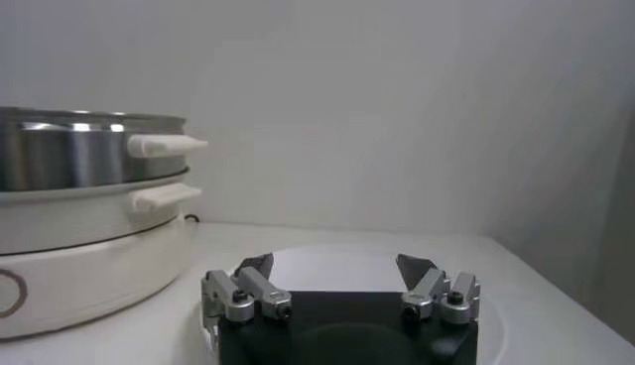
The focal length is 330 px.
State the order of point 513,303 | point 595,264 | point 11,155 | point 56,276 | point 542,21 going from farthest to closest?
1. point 595,264
2. point 542,21
3. point 513,303
4. point 56,276
5. point 11,155

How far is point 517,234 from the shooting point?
677 mm

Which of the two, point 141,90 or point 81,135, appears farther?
point 141,90

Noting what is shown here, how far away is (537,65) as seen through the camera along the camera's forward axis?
2.002 feet

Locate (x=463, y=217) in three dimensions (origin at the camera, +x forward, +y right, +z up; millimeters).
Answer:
(683, 297, -65)

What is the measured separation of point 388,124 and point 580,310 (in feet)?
1.394

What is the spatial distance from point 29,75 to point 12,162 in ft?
2.164

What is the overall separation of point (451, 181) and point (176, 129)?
524 mm

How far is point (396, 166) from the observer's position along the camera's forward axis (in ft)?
2.228

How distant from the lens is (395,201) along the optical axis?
0.694 m

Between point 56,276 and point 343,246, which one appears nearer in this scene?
point 56,276

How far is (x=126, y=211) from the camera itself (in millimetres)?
349

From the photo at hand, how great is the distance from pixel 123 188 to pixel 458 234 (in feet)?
2.022

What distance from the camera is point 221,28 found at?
0.670 m

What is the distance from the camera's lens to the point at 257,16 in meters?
0.657

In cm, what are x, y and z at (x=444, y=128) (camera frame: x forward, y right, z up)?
(65.3, 24.6, 11.5)

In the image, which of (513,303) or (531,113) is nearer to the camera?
(513,303)

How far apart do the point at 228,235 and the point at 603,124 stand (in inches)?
29.62

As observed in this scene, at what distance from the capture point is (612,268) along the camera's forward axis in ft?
2.160

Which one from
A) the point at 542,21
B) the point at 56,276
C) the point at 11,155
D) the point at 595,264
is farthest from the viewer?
the point at 595,264

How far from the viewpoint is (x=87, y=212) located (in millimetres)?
323

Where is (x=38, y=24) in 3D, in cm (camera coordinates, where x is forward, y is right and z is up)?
(72.6, -62.8, 35.9)

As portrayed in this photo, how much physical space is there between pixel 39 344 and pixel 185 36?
595 mm
